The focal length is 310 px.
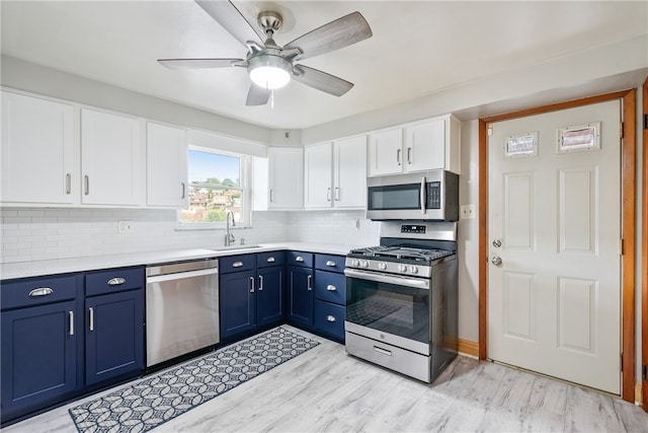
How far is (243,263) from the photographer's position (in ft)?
10.4

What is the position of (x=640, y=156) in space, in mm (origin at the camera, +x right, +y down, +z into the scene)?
(2191, -414, 2139)

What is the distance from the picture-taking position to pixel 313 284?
3.35 metres

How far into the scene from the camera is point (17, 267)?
2.17m

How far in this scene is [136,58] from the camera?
223 centimetres

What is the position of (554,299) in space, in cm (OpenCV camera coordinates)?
(185, 67, 248)

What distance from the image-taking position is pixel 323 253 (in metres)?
3.23

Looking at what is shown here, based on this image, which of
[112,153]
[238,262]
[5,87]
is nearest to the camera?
[5,87]

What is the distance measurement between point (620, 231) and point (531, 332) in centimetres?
101

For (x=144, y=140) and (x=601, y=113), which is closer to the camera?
(x=601, y=113)

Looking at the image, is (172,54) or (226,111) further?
(226,111)

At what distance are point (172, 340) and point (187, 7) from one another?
246 cm

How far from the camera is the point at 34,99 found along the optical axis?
2270 millimetres

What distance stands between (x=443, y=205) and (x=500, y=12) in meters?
1.40

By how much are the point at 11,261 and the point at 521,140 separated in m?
4.19

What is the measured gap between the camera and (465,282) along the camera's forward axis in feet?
9.56

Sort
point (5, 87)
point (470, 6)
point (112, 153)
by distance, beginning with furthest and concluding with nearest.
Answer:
point (112, 153) → point (5, 87) → point (470, 6)

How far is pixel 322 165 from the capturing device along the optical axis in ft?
12.3

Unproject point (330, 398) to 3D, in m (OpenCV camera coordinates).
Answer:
(0.05, 1.30, 2.21)

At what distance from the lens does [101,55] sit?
7.20 ft

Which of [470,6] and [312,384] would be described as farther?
[312,384]

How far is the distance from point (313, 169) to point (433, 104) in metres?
1.60

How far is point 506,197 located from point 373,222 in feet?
4.52
